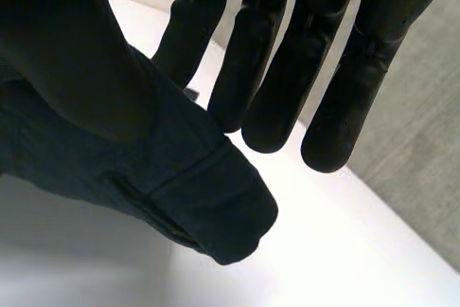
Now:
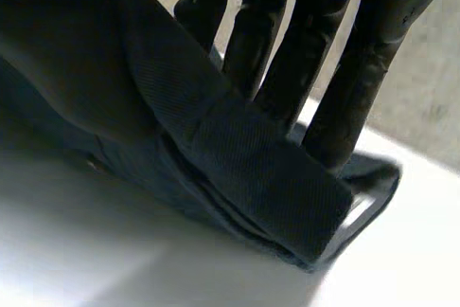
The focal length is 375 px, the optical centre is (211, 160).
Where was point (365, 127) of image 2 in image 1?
[420, 238]
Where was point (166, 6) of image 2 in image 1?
hidden
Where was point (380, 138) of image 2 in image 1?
[434, 259]
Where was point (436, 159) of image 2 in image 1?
out of view
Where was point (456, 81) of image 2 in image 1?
out of view
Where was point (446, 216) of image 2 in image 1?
out of view
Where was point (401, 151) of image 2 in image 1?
[455, 283]
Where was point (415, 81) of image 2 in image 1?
out of view
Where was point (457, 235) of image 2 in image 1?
out of view
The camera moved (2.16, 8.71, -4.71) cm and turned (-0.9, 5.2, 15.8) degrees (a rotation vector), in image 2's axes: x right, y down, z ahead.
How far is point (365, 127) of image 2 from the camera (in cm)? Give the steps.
Match in image 1: (420, 238)
Lens distortion: small
Without the rotation = (420, 238) rotated by (0.9, -5.2, -15.8) degrees = (389, 176)
Disparity in y = 176 − 127 = 49 px
Pixels from centre = 176 − 160 = 16 px
Depth = (focal length × move down − pixels from centre × move ahead) ÷ disparity = (375 × 8.71 − 16 × (-4.71)) ÷ 49 = (3266.25 − (-75.36)) ÷ 49 = 3341.61 ÷ 49 = 68.2 cm
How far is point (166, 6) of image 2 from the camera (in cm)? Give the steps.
Match in image 1: hidden, so can't triangulate
Depth ≈ 86.9 cm
